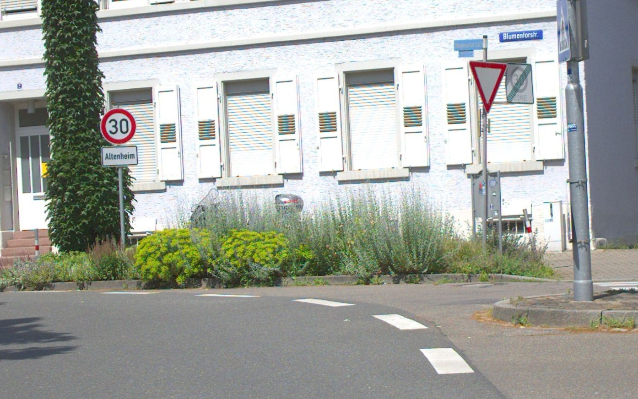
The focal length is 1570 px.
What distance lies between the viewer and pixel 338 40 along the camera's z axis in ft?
98.7

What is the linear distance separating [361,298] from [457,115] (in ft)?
35.9

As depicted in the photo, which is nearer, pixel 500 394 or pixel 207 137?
pixel 500 394

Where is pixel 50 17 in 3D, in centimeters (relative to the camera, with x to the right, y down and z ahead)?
(-562, -379, 3269)

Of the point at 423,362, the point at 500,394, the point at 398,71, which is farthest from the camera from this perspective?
the point at 398,71

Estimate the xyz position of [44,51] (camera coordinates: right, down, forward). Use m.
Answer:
(-5.71, -3.07, 32.53)

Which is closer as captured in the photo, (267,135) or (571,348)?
(571,348)

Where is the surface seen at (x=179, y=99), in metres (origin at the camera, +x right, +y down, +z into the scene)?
(-2.80, -1.99, 31.32)

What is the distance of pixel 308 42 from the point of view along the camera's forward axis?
1192 inches

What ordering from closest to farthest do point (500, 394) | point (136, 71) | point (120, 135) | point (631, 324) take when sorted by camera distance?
point (500, 394) < point (631, 324) < point (120, 135) < point (136, 71)

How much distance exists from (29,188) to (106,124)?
737 centimetres

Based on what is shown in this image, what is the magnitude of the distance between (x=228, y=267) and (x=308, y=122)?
7.58 m

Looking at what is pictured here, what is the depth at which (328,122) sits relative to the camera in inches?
1188

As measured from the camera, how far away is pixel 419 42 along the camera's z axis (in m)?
29.5

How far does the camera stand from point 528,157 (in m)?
28.9

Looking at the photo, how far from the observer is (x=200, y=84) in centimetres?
3121

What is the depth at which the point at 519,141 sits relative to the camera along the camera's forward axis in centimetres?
2897

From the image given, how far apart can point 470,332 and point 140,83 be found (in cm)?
1906

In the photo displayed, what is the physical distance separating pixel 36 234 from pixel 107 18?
311 inches

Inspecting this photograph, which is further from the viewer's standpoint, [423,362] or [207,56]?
[207,56]

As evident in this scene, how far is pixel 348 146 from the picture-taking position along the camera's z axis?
30.0m

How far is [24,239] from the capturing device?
33.0 m

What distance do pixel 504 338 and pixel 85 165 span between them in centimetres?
1425
